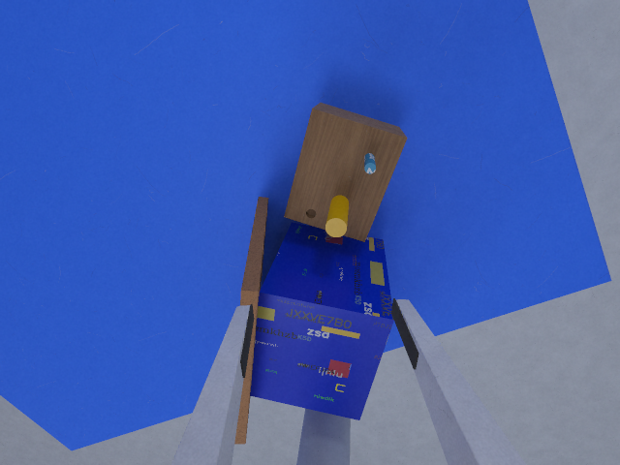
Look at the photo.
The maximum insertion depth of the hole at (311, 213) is 0.006 metres.
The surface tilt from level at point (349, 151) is 0 degrees.
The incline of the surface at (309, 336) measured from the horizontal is 0 degrees.
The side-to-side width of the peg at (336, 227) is 0.015 metres.
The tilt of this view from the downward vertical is 27 degrees.
